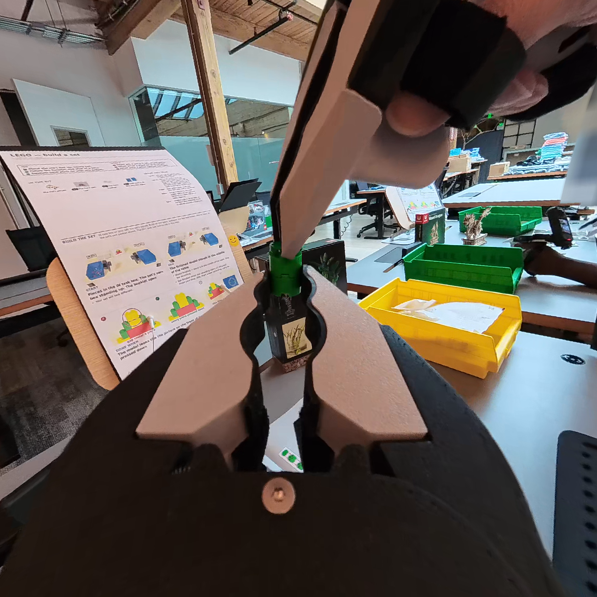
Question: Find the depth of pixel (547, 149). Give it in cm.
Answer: 461

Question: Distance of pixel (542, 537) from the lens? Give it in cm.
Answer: 33

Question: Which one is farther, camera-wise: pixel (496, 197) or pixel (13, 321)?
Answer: pixel (496, 197)

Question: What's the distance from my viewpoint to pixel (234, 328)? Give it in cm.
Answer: 9

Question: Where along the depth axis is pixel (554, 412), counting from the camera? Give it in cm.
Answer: 48

